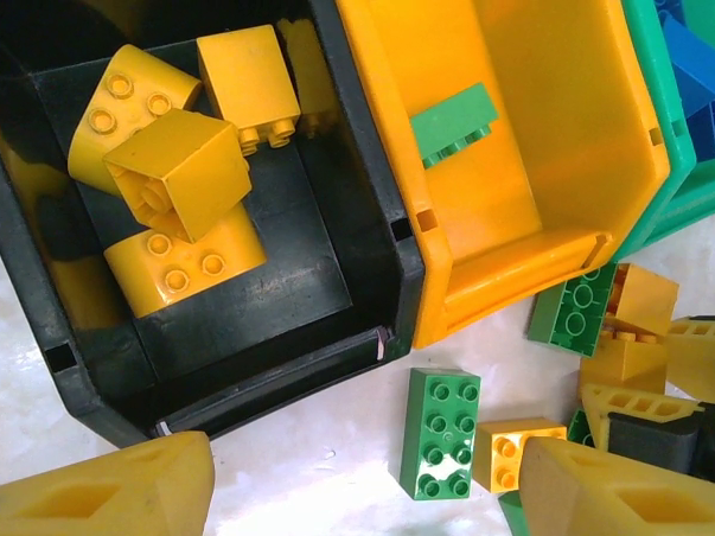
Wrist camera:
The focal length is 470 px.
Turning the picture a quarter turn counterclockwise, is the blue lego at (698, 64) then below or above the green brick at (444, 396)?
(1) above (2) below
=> 1
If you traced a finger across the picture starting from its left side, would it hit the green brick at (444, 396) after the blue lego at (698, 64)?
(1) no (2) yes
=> 1
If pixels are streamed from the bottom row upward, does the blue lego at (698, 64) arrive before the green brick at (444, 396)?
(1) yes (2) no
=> 2
